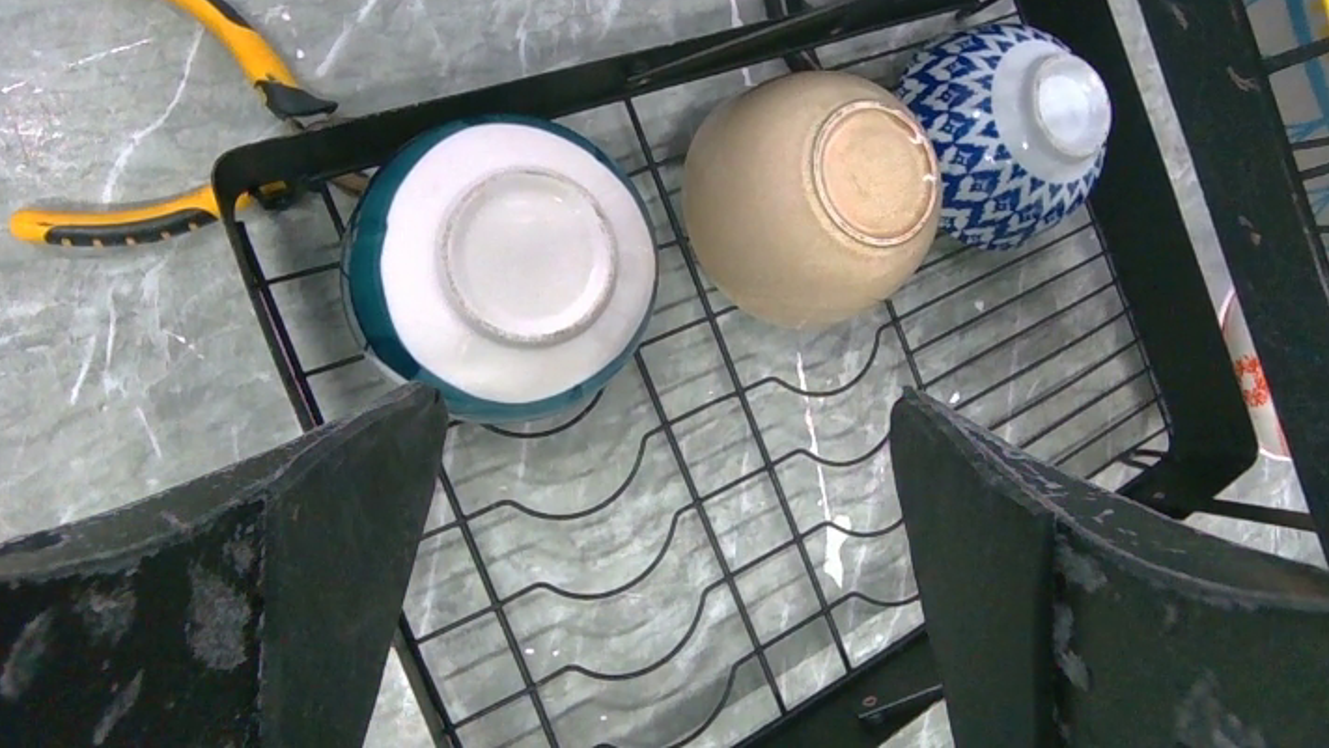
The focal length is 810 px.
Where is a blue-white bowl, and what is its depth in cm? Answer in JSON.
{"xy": [1008, 99], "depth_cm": 36.3}
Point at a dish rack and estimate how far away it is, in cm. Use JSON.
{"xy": [656, 599], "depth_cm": 35.3}
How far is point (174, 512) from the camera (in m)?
0.086
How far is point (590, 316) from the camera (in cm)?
26.4
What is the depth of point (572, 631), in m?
0.338
